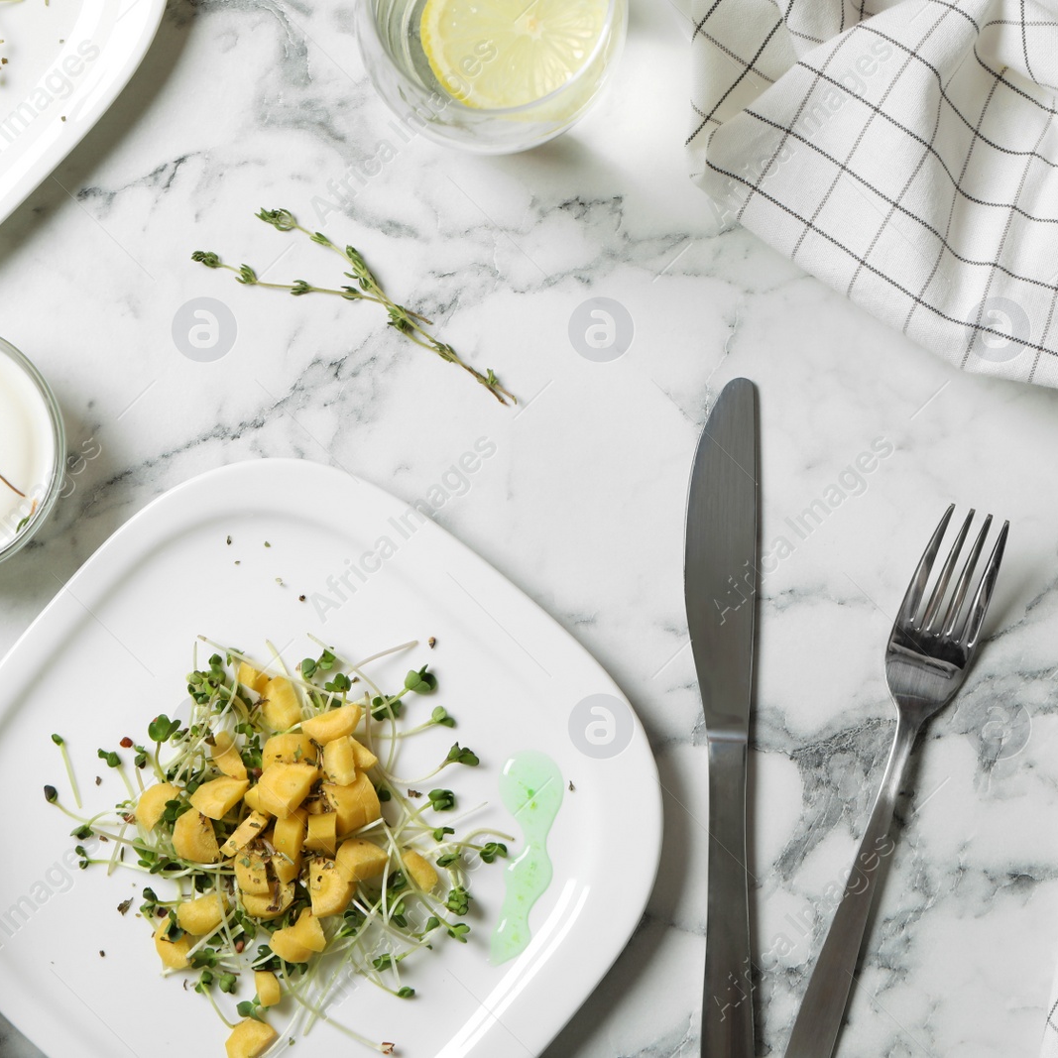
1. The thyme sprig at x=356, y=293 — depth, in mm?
462
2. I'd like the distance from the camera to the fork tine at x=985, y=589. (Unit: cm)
44
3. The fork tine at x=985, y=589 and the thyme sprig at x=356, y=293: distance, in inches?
9
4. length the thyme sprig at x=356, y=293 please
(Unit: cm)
12
